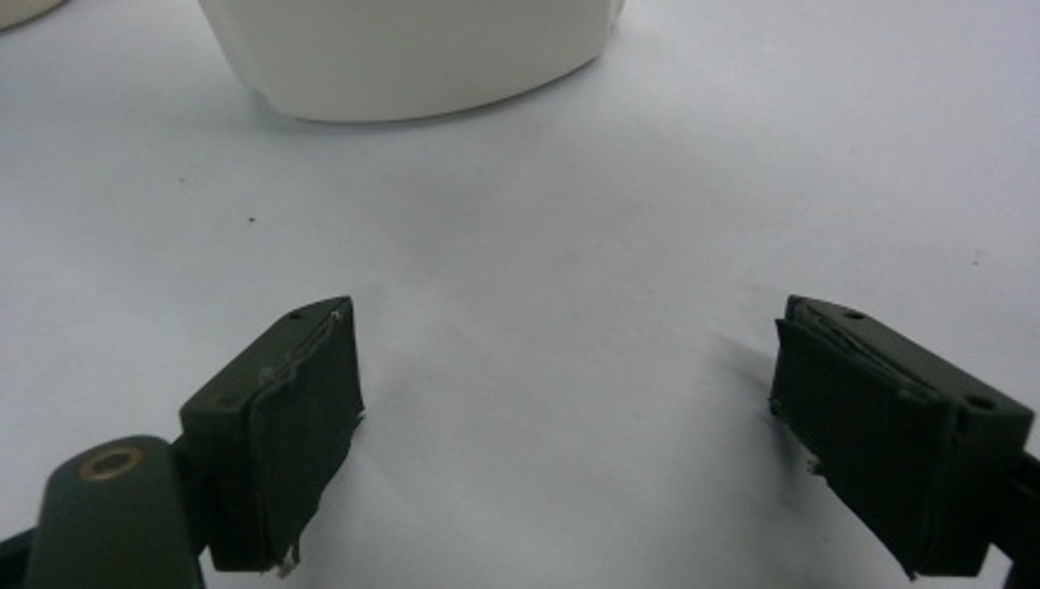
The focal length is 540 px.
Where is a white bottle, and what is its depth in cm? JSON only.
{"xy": [349, 60], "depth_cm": 11.9}
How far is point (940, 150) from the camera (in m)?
0.129
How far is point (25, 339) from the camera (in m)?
0.114
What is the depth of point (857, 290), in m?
0.114
